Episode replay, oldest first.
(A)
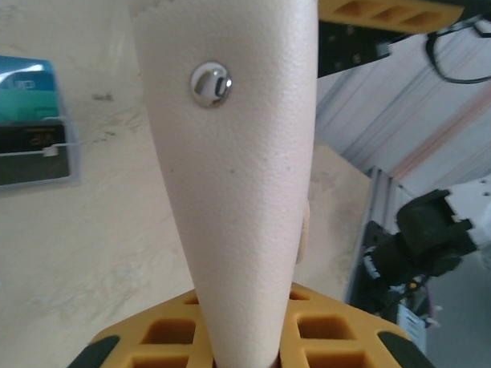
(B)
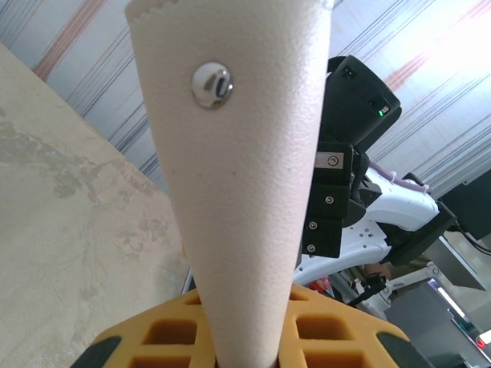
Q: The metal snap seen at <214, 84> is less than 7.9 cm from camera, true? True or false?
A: true
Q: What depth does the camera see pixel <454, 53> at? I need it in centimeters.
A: Depth: 65.2 cm.
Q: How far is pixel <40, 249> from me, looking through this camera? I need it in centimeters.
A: Around 36.5 cm.
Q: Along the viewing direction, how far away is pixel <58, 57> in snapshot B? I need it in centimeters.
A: I'd say 64.2 cm.
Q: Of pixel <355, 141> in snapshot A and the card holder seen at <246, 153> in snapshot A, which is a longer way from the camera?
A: Pixel <355, 141> in snapshot A, it's more distant.
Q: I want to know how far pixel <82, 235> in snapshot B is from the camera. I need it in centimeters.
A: Roughly 42.7 cm.
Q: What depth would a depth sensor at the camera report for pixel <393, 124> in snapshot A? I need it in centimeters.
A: About 66.5 cm.
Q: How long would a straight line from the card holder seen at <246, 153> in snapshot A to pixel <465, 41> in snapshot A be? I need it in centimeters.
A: Straight line: 67.2 cm.
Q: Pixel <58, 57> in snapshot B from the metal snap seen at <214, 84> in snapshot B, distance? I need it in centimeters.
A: Around 75.7 cm, point to point.
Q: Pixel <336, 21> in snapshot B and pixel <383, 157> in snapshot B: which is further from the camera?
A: Pixel <383, 157> in snapshot B.
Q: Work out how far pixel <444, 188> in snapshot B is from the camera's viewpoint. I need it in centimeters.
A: 76.4 cm or so.
